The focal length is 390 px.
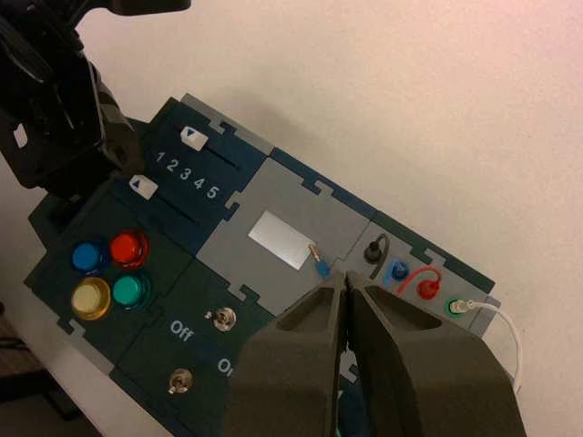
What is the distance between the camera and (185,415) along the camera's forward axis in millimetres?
281

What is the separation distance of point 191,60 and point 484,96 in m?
0.331

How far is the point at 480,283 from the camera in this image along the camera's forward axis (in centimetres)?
26.6

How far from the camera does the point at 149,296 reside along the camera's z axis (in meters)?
0.308

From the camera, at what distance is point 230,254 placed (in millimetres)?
305

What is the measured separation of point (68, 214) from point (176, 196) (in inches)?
3.88

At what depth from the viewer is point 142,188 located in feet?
1.052

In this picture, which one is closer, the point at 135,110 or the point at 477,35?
the point at 477,35

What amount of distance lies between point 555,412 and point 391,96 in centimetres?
33.2

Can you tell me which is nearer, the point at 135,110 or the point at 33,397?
the point at 135,110

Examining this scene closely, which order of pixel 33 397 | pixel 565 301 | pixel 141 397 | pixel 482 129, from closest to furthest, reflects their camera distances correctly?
pixel 141 397 < pixel 565 301 < pixel 482 129 < pixel 33 397

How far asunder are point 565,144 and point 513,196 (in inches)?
2.97

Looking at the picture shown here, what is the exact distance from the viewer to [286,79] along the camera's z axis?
43.5 centimetres

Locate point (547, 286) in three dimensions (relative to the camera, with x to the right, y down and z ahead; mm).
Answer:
(232, 62, 331)

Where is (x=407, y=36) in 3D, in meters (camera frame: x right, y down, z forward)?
(0.129, -0.202, 0.420)

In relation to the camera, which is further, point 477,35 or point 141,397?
point 477,35

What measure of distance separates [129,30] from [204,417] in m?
0.454

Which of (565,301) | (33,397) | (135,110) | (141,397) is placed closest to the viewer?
(141,397)

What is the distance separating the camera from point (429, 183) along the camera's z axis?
1.231ft

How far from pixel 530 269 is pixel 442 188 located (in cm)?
10.9

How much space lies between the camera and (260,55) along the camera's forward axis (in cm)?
45.0

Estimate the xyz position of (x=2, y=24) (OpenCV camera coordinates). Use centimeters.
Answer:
(-13.5, -9.2, 19.3)

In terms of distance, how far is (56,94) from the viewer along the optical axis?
22.0 centimetres
